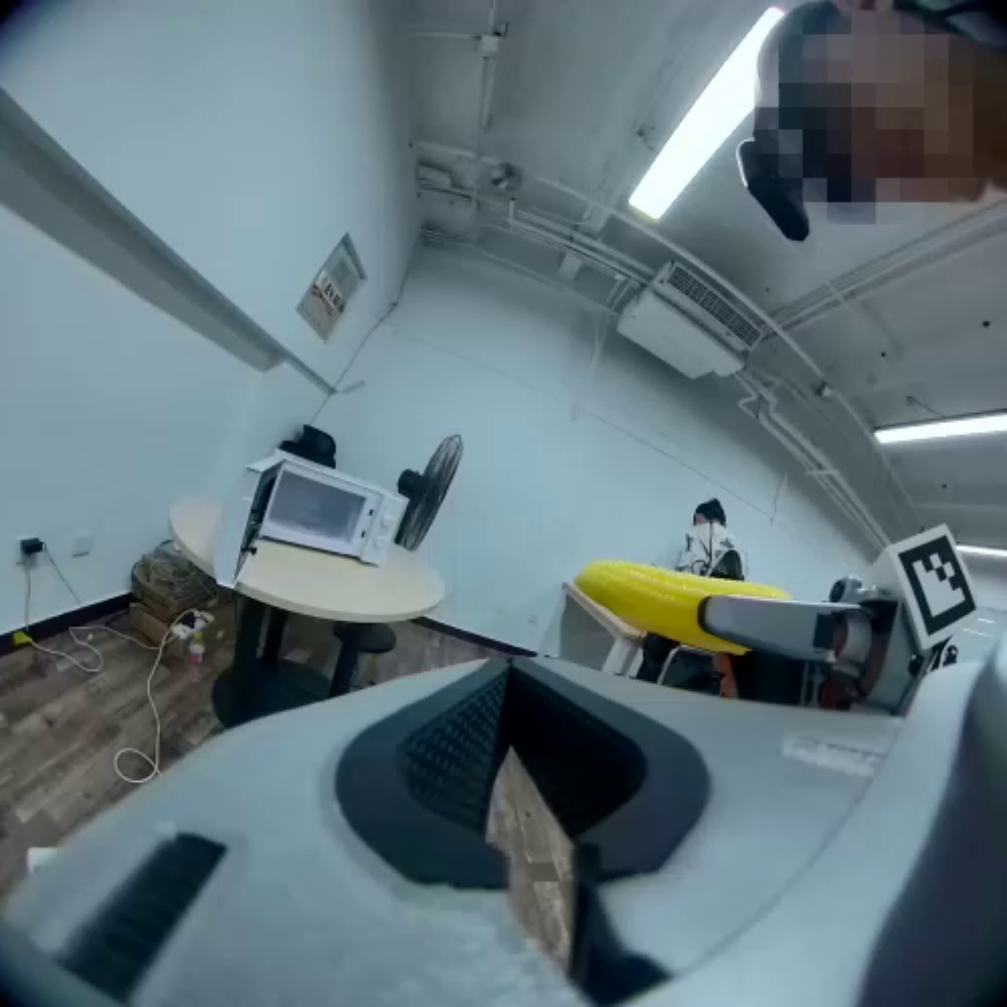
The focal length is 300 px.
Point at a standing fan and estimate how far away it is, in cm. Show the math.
Location: (429, 486)
Endpoints: (400, 475), (443, 497)
Size in the image = √((443 − 400)² + (497 − 475)²) = 48 px
Actual size ≈ 29.0 cm
Distance = focal length × actual size ÷ size in the image = 300 × 29.0 ÷ 48 = 181.2 cm
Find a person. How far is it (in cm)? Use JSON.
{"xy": [712, 544], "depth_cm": 127.5}
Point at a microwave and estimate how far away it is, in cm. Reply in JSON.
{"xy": [322, 508], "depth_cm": 99.9}
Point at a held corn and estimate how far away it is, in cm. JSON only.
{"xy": [676, 597], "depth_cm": 18.3}
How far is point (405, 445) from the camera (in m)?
2.237
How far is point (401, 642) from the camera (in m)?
1.971
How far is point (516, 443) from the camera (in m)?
2.350
